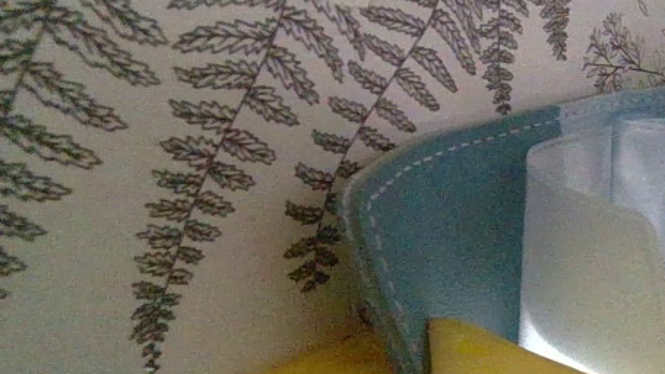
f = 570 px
> Do you have the held card holder in sight?
Yes.
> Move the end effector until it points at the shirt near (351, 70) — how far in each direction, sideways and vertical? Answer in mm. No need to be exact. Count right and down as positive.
No shirt in this image.
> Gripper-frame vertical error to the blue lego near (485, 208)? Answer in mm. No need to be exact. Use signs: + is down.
Not in frame.
